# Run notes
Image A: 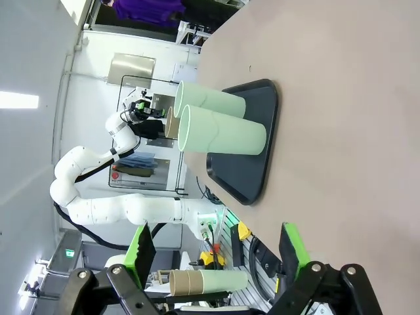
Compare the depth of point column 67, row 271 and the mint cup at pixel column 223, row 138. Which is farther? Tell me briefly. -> Point column 67, row 271, it's more distant.
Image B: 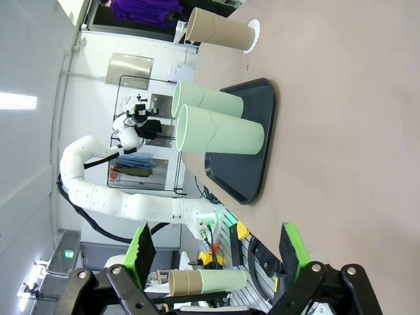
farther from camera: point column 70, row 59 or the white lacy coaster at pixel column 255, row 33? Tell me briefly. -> Looks like point column 70, row 59.
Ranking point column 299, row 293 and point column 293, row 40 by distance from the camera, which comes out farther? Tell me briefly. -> Point column 293, row 40 lies farther out.
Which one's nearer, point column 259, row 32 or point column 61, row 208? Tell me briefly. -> Going with point column 259, row 32.
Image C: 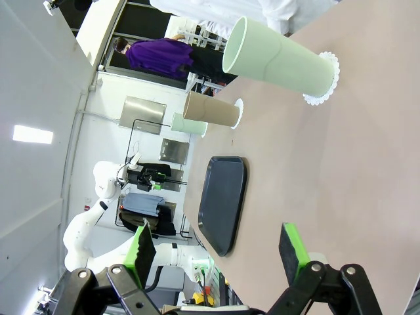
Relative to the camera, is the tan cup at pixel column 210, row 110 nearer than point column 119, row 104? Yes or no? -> yes
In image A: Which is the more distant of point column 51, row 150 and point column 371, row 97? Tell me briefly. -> It's point column 51, row 150.
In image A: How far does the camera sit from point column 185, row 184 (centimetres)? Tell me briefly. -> 446 centimetres, roughly.
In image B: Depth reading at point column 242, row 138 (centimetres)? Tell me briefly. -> About 44 centimetres.
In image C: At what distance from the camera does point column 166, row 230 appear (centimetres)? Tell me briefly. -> Point column 166, row 230 sits about 418 centimetres away.
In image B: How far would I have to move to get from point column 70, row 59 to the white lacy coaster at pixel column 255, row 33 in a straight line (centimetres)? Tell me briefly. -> Straight line: 441 centimetres.
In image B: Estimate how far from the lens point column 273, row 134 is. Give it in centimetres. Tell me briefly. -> That's 43 centimetres.
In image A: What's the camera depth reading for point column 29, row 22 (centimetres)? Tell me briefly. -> About 184 centimetres from the camera.
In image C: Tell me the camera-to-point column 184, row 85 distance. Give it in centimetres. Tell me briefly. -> The camera is 452 centimetres from point column 184, row 85.
